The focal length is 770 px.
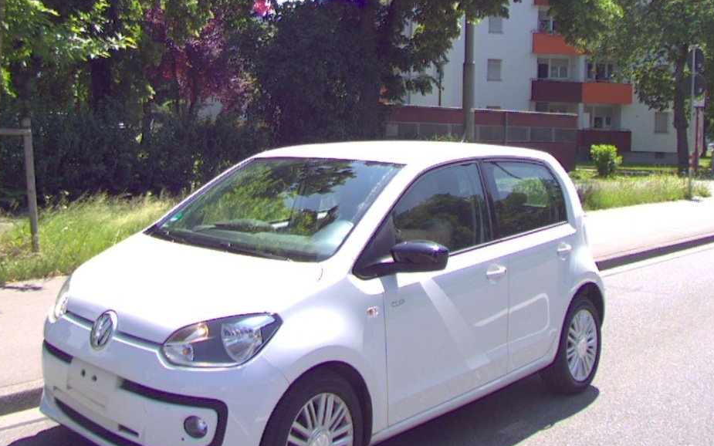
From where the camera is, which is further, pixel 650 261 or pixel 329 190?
pixel 650 261

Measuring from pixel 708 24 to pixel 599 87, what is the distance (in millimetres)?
15760

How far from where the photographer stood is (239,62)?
1547cm

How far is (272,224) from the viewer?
16.2 feet

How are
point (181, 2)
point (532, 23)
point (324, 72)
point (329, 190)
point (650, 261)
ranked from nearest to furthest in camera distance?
point (329, 190)
point (650, 261)
point (324, 72)
point (181, 2)
point (532, 23)

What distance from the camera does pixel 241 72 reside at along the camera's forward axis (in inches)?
633

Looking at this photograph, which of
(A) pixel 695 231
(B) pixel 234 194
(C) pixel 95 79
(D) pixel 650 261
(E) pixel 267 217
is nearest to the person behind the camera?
(E) pixel 267 217

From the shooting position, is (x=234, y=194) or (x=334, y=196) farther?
(x=334, y=196)

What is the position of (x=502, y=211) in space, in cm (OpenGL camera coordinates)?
(77, 7, -444)

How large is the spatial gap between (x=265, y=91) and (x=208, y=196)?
12159 millimetres

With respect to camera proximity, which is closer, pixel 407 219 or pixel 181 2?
pixel 407 219

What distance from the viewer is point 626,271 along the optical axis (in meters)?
9.78

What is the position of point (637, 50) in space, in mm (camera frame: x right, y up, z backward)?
(12795, 7818, -37877)

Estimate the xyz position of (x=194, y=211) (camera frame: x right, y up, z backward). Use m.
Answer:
(-0.94, 0.06, -4.40)

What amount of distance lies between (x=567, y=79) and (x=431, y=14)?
1100 inches

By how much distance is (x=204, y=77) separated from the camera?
30.6 metres

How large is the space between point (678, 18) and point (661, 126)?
17.3m

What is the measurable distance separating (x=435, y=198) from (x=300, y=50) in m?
10.8

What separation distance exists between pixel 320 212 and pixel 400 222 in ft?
2.79

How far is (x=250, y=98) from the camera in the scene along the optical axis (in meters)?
16.4

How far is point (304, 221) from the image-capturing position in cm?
520

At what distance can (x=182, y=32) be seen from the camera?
2417cm

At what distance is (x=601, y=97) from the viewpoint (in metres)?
46.5
